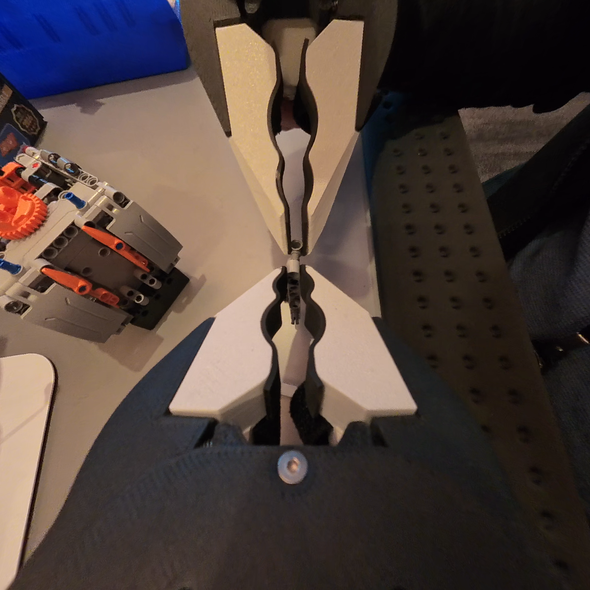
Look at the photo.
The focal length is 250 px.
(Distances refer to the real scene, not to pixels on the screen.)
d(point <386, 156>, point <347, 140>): 147 millimetres
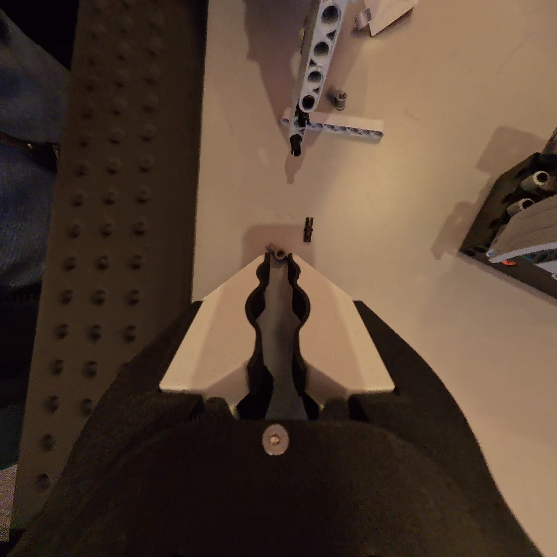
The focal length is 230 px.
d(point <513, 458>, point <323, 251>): 157 millimetres
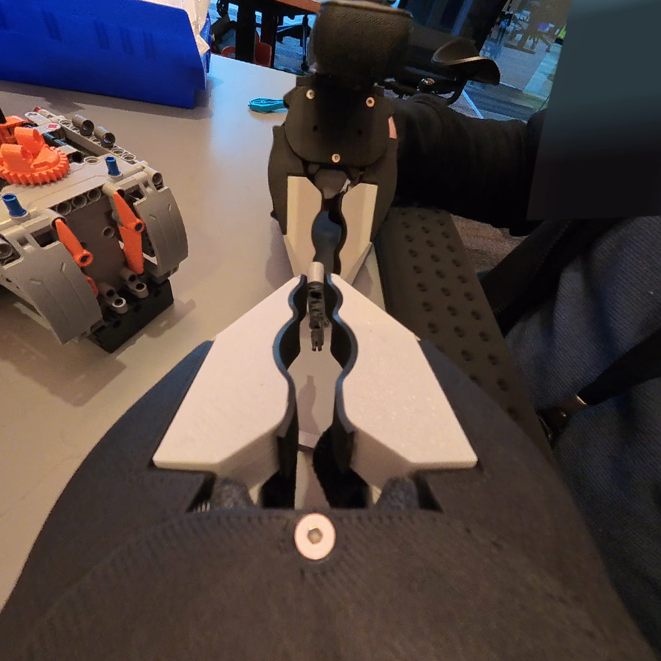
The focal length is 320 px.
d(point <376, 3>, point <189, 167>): 271 millimetres
